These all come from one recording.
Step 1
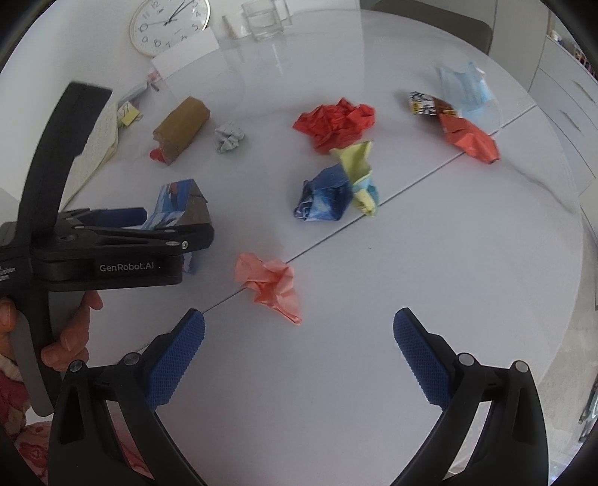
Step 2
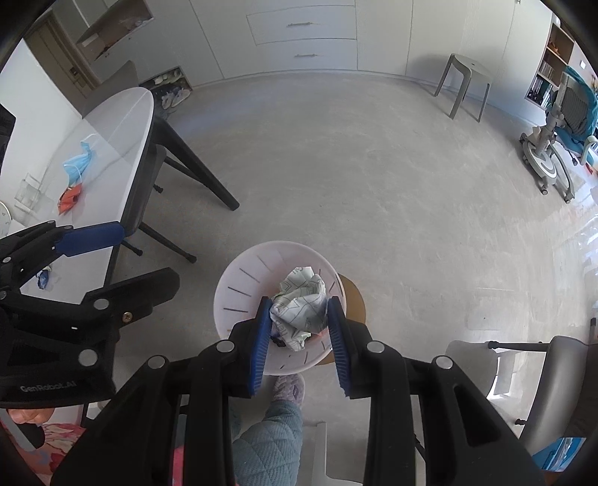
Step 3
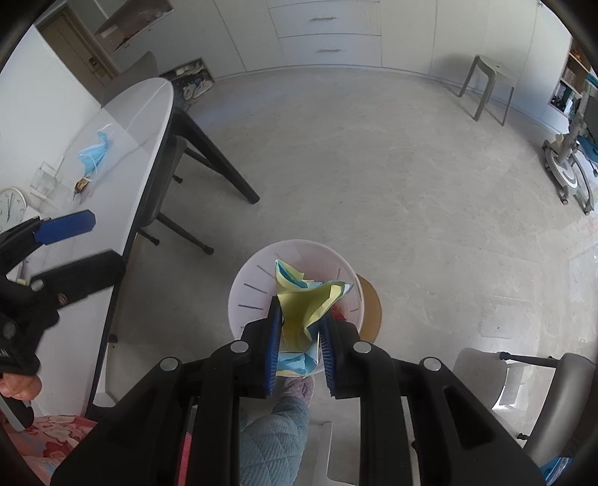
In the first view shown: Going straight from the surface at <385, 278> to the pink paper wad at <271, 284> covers 8.5 centimetres.
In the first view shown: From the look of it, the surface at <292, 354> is 15.9 centimetres from the camera.
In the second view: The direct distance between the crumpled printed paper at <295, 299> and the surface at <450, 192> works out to 121.2 centimetres.
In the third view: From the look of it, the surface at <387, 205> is 97.9 centimetres from the camera.
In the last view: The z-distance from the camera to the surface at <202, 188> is 124.6 centimetres.
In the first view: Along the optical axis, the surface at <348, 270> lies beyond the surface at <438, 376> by 11.1 centimetres.
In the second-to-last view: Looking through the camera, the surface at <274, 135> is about 127.8 centimetres away.
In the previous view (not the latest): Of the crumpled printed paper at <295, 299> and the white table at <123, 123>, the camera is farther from the white table.
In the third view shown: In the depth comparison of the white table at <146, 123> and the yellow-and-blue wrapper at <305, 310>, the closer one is the yellow-and-blue wrapper.
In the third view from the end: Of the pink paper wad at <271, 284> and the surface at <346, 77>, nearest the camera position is the pink paper wad at <271, 284>.
